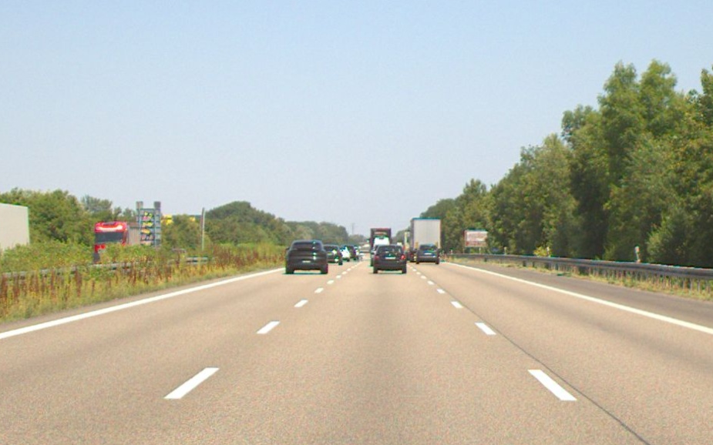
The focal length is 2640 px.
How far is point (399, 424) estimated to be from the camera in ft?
72.2

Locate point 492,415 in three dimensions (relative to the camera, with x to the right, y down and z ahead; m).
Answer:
(1.20, 1.69, 23.24)

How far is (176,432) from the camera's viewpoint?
2091cm

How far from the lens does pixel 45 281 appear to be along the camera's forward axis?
5445 centimetres

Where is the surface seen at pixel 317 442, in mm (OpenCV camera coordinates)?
(-300, 1661, 20071)

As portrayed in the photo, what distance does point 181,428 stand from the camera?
2119 cm

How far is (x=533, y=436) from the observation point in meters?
20.7

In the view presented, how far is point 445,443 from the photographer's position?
20.1m

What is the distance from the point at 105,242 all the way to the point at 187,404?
169ft

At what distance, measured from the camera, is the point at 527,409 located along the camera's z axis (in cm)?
2394

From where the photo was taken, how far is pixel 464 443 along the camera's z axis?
20.0 metres

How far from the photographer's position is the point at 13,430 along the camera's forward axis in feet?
68.5

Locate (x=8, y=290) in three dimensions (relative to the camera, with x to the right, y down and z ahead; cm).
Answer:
(-650, 126, 4944)
